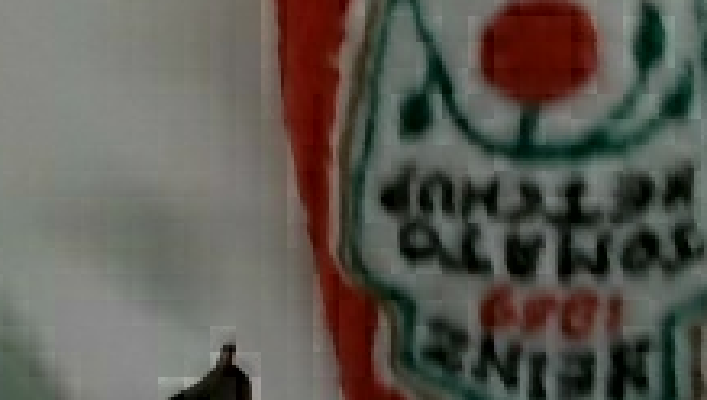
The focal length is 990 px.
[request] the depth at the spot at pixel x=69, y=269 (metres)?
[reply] 0.186
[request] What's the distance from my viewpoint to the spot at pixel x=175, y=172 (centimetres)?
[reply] 18.7
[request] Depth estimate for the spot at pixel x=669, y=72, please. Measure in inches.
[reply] 5.1
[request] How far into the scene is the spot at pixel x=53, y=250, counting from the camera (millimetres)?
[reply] 185
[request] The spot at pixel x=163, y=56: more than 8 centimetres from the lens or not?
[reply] yes
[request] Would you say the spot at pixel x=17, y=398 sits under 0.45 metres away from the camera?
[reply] yes
